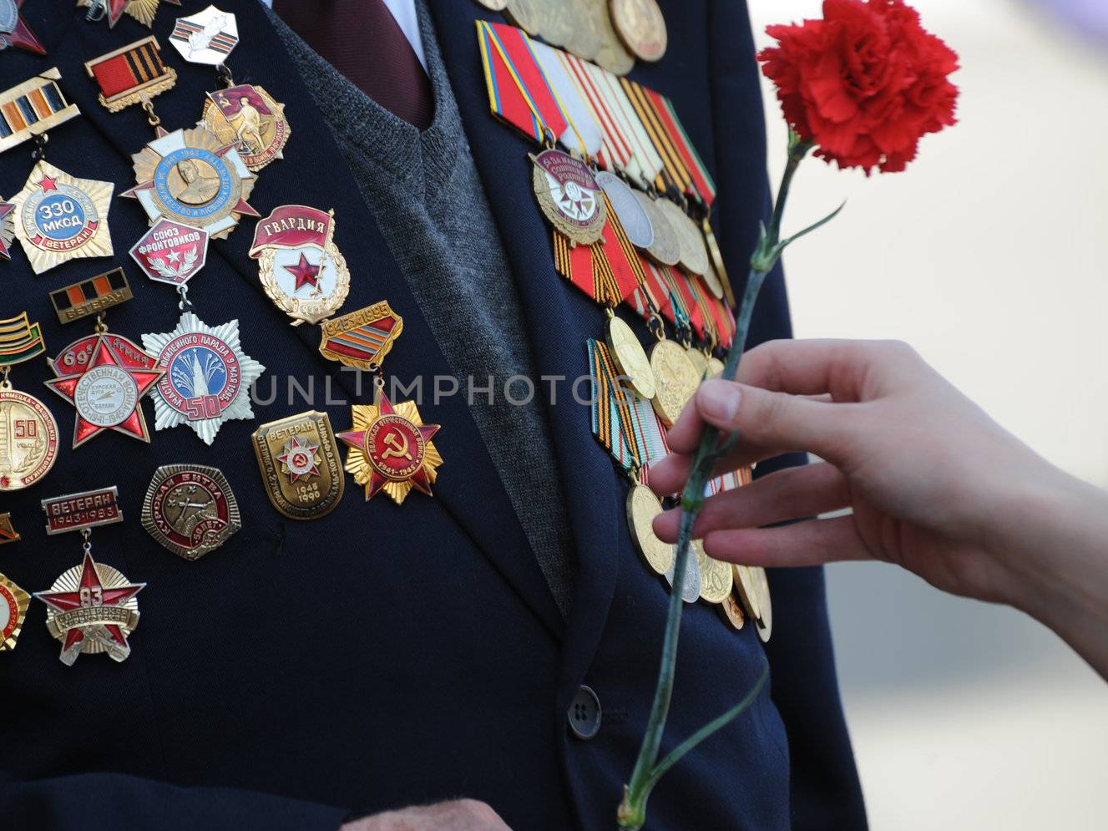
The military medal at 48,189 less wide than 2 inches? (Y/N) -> Y
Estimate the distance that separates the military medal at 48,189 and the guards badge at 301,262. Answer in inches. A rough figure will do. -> 4 inches
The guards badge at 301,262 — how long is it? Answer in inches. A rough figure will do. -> 2 inches
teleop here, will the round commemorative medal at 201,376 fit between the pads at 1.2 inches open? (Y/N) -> N
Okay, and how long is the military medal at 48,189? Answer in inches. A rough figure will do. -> 3 inches
